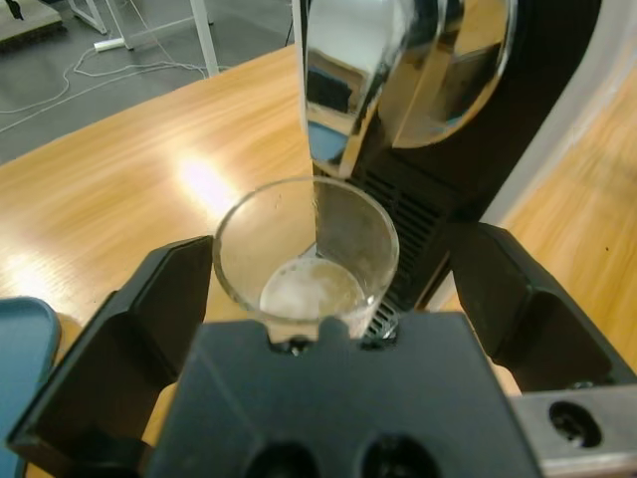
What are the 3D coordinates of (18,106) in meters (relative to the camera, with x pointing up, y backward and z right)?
(0.913, -1.691, -1.841)

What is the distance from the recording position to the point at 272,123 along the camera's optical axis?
0.347 meters

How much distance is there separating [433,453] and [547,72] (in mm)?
83

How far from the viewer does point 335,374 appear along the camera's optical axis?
4.8cm

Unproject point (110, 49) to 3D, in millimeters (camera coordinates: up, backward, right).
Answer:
(1519, -2101, -1559)

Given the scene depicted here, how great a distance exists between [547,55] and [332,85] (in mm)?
50

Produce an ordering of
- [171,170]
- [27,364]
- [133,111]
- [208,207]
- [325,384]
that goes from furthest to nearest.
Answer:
[133,111] > [171,170] > [208,207] > [27,364] > [325,384]

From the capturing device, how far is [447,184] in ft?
0.351

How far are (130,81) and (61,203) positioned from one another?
6.987ft

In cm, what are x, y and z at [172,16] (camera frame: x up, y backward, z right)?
(199.3, -239.4, -125.8)

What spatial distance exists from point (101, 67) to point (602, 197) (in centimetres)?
271.7

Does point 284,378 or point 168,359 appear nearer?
point 284,378

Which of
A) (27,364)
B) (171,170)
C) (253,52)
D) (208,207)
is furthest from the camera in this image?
(253,52)

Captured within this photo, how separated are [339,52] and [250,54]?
244.9 cm

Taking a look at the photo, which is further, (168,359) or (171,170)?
(171,170)

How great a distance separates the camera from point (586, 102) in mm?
68

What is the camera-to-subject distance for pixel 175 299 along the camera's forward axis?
89mm

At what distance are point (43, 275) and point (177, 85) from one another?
2.036 meters

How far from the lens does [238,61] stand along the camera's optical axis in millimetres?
1989

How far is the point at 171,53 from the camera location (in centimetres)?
205.5

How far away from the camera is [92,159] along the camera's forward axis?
304 millimetres

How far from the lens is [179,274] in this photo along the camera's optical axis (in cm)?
9.3

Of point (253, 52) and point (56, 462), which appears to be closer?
point (56, 462)
